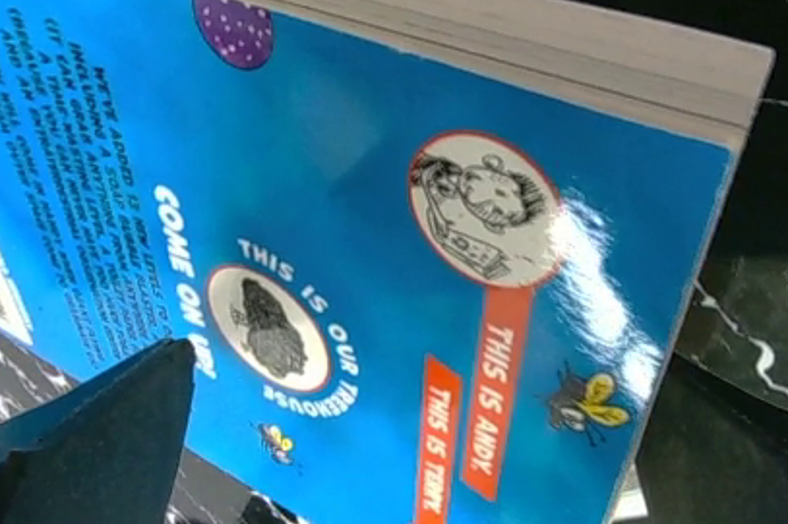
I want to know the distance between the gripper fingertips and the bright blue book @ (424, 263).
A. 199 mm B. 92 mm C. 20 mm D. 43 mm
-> D. 43 mm
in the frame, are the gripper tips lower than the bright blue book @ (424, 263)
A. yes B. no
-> A. yes
